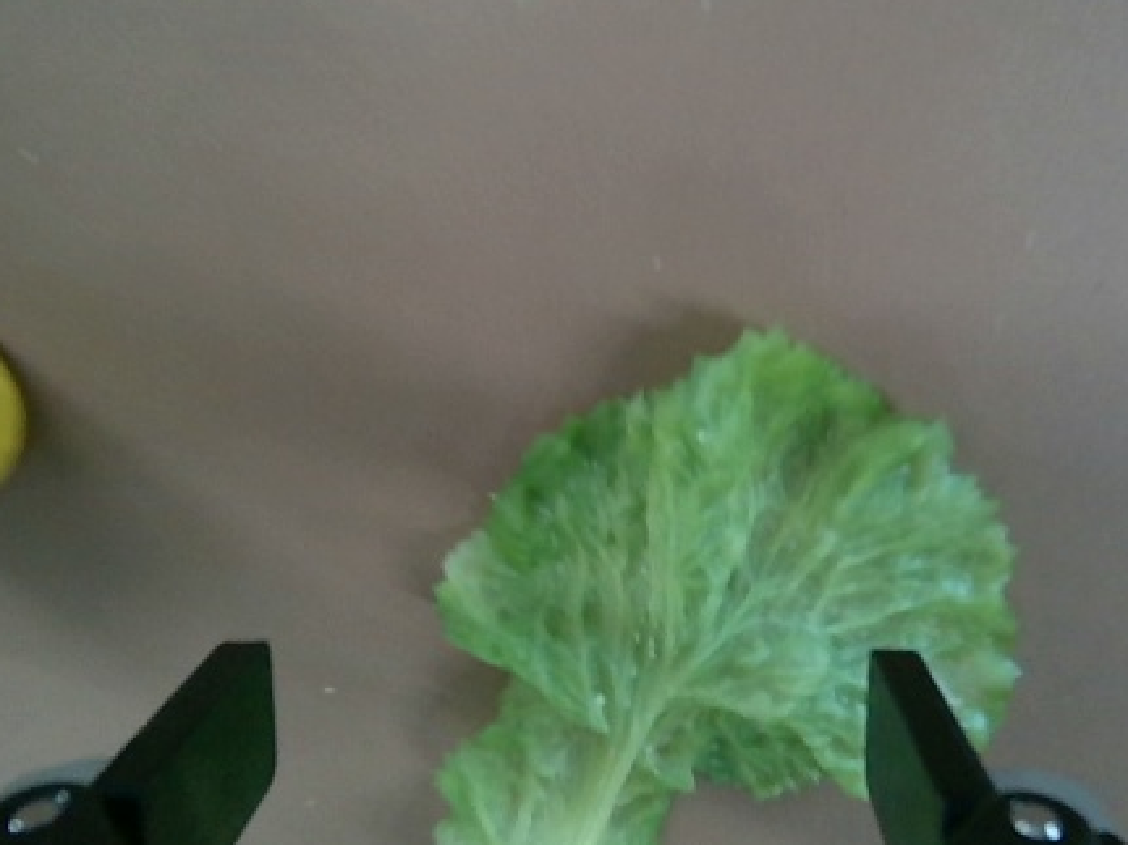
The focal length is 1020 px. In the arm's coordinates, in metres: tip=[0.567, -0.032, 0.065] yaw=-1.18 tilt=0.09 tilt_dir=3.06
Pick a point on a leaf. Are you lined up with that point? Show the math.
Leaf: at (715, 584)
Going straight down, the gripper lands at: (604, 521)
Gap right in the picture ≈ 0.025 m
Gap up in the picture ≈ -0.010 m
Picture right, in the arm's axes = (cos(yaw), sin(yaw)) = (cos(-1.18), sin(-1.18)) = (0.381, -0.925)
Picture up, in the arm's axes = (-sin(yaw), cos(yaw)) = (0.925, 0.381)
Move = gap right × picture right + gap up × picture up = 0.025 × (0.381, -0.925) + (-0.010) × (0.925, 0.381) = (0.000, -0.027) m
New position = tip + move = (0.567, -0.032) + (0.000, -0.027) = (0.567, -0.059) m
Length of the move = √(0.000² + (-0.027)²) = 0.027 m
Lined up (within 0.02 m)? 0.027 ≥ 0.02, so no
